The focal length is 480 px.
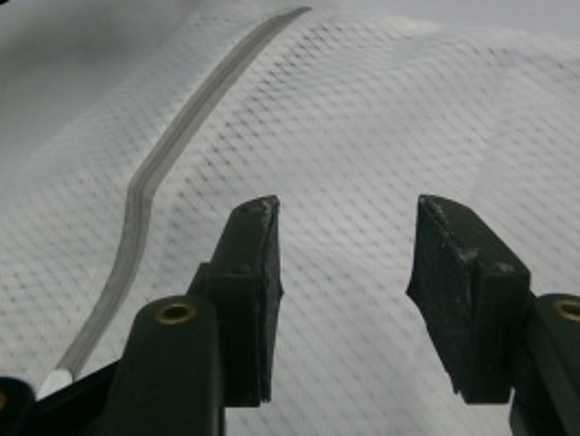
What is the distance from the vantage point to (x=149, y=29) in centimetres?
31.4

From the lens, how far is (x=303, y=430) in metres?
0.164

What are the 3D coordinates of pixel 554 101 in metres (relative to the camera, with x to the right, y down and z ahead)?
(0.117, -0.051, 0.201)

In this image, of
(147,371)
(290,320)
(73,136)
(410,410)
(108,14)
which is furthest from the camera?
(108,14)

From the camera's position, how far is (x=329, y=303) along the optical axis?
185 millimetres

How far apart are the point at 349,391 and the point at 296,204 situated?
8.3 cm

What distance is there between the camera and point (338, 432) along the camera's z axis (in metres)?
0.161

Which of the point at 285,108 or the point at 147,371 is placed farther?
the point at 285,108

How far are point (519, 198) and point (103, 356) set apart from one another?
18.0 centimetres

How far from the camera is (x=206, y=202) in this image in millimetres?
225

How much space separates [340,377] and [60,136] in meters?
0.207

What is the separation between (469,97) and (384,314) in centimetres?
11.1

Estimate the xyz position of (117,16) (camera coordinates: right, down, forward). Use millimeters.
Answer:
(-117, -138, 332)

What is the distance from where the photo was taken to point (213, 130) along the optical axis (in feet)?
0.806

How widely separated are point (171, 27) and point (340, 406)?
25.2 cm

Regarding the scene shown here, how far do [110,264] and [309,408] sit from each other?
0.111m

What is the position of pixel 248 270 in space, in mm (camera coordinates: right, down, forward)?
(-7, 9, 79)

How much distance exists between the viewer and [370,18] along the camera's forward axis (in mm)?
259

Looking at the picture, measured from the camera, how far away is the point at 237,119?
0.807 ft

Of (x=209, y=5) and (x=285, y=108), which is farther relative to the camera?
(x=209, y=5)

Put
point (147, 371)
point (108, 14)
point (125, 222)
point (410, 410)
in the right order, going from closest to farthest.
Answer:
point (147, 371)
point (410, 410)
point (125, 222)
point (108, 14)

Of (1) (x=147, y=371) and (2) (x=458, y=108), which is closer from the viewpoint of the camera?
(1) (x=147, y=371)

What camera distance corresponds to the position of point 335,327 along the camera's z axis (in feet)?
0.587
